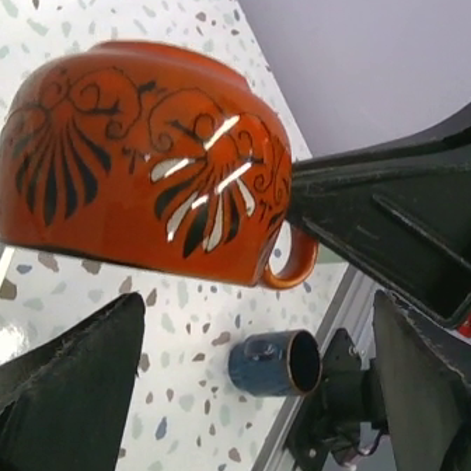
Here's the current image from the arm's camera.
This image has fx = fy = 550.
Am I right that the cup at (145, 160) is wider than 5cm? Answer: Yes.
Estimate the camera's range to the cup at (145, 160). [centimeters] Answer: ~12.4cm.
